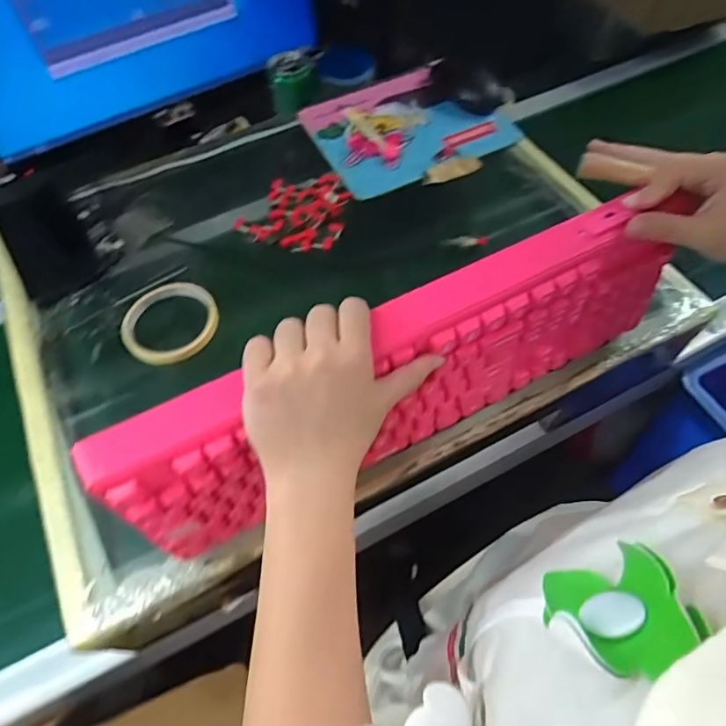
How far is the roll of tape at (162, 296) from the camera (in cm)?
52.1
